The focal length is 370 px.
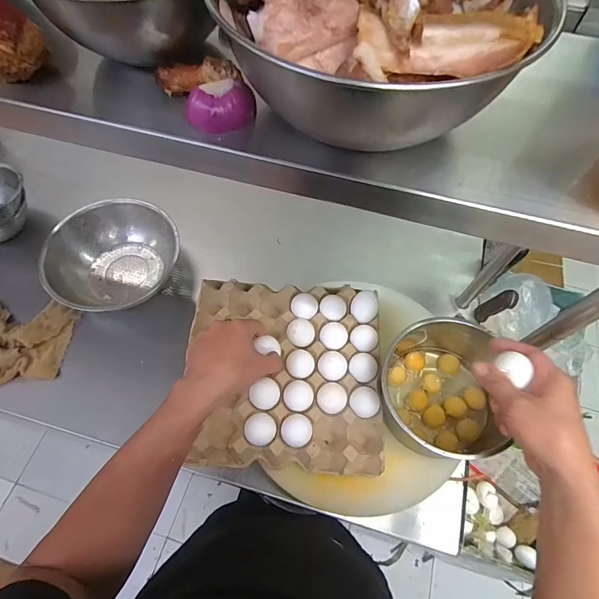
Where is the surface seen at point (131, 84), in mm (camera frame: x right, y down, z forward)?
(-167, -213, 376)

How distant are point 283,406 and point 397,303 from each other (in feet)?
0.845

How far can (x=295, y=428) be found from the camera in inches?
19.42

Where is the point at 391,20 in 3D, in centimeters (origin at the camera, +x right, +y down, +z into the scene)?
(4.8, -14.4, 19.7)

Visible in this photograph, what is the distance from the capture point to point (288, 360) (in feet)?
1.786

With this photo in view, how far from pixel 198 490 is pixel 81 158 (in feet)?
3.802

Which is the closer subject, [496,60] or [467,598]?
[496,60]

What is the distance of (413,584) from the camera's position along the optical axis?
1220 mm

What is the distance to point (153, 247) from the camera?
0.798 meters

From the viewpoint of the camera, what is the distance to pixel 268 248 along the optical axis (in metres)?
0.824

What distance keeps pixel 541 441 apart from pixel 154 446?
371mm

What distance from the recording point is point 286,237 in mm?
839

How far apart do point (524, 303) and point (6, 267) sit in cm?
124.0

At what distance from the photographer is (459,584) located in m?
1.172

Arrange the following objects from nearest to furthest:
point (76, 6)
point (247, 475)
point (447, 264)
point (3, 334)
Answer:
point (76, 6), point (247, 475), point (3, 334), point (447, 264)

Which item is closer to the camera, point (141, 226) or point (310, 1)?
point (310, 1)

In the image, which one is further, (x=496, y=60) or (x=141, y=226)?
(x=141, y=226)

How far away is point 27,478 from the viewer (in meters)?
1.401

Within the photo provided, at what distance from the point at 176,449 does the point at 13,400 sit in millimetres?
509

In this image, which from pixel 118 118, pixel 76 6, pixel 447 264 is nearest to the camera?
pixel 76 6

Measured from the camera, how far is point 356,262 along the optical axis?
2.757 ft

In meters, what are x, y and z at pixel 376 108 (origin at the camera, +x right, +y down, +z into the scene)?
(0.052, -0.128, 0.254)

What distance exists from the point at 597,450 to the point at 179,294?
1.654 m
